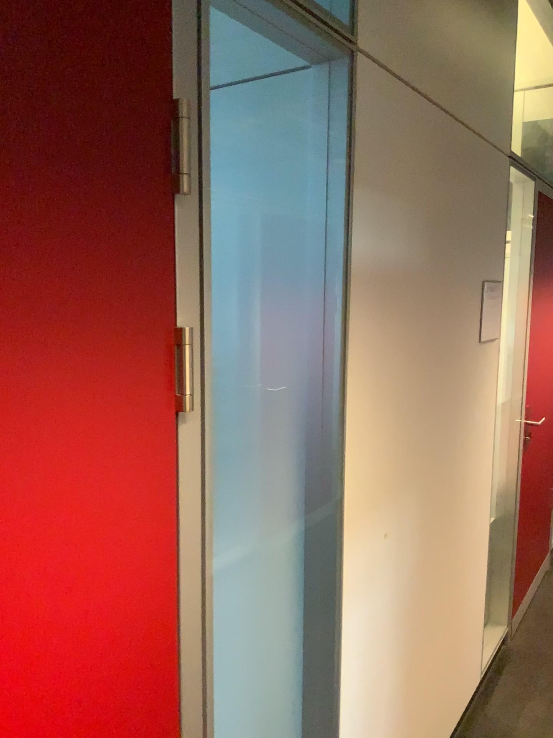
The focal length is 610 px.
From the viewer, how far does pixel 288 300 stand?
1406 mm

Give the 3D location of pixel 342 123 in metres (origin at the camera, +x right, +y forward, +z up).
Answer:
(0.14, 1.23, 0.48)

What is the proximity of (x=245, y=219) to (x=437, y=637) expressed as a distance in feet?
4.93

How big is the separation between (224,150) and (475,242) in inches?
37.9

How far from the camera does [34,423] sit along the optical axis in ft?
2.24

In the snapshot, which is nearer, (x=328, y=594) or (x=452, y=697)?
(x=328, y=594)

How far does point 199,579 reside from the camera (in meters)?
0.94

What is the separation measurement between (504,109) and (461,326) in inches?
34.7

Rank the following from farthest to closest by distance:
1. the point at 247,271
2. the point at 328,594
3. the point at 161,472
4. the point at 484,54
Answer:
1. the point at 484,54
2. the point at 247,271
3. the point at 328,594
4. the point at 161,472

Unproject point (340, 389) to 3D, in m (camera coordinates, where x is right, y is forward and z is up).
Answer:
(0.14, 1.31, -0.06)

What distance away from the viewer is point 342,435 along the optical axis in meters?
1.33

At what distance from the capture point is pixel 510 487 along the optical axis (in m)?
2.85

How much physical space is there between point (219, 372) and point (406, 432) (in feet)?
1.73

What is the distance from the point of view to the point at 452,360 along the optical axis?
1.94 m

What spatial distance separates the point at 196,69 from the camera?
2.80 ft

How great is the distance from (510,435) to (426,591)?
1194 millimetres

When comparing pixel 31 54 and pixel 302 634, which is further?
pixel 302 634

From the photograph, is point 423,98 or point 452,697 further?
point 452,697

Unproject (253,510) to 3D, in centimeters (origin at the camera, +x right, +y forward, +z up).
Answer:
(-6, 156, -38)

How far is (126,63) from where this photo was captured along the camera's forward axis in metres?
0.75

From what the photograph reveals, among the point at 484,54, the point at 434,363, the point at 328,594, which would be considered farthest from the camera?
the point at 484,54

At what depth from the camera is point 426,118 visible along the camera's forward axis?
5.23 ft

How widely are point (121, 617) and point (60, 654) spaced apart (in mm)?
97
